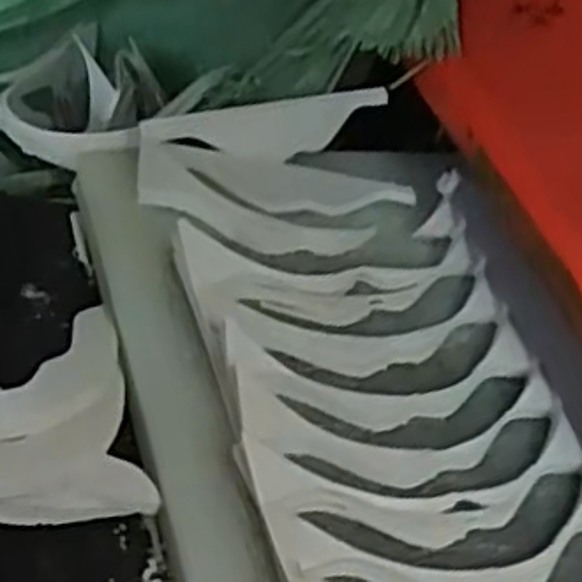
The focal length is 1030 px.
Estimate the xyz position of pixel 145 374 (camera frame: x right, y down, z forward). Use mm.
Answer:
(-91, 52, 639)

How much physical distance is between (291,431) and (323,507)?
0.048 m

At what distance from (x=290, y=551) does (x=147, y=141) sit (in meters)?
0.326

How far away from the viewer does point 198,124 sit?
29.30 inches

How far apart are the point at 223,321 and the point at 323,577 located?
0.168m

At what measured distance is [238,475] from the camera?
55.5 centimetres

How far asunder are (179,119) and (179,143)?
0.021 metres

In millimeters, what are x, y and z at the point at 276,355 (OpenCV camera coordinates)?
(-10, 40, 635)

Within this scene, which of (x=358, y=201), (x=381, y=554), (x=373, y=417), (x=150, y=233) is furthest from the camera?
(x=358, y=201)

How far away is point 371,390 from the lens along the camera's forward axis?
64.1cm

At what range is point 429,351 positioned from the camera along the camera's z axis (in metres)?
0.678

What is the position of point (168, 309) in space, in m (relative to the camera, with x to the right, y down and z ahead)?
(-0.078, 0.012, 0.655)

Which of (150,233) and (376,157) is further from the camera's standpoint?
(376,157)

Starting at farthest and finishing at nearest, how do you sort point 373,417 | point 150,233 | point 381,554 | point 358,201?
point 358,201 > point 150,233 > point 373,417 > point 381,554

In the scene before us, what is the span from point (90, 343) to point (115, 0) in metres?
0.350

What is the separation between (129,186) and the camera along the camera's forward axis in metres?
0.711

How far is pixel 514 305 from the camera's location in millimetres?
707

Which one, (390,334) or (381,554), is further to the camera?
(390,334)

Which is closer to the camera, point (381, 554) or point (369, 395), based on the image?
point (381, 554)

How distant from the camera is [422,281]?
72.2 centimetres

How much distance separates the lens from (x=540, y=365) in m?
0.670

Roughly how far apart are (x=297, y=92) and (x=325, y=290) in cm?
17.6

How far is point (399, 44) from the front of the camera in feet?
2.484
